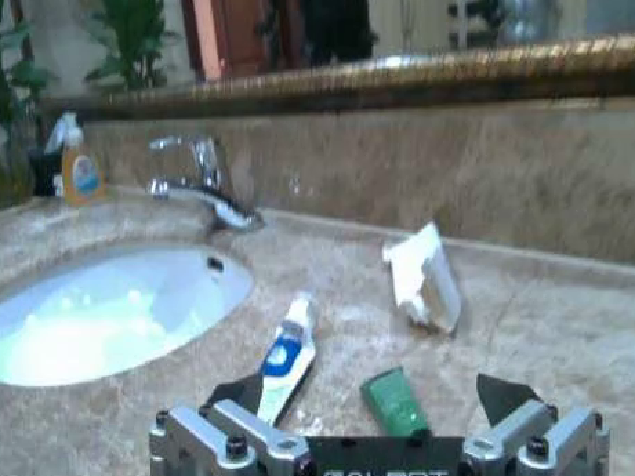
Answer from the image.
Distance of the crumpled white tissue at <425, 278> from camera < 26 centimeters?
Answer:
No.
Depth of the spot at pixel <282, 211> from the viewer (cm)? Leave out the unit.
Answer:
78.9
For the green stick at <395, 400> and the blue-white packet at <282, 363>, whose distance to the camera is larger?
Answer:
blue-white packet
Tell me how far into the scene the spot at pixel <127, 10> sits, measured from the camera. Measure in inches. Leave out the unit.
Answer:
51.7
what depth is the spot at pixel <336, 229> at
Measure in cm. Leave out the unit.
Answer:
68.0
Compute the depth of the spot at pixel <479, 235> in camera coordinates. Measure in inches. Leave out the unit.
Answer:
21.6
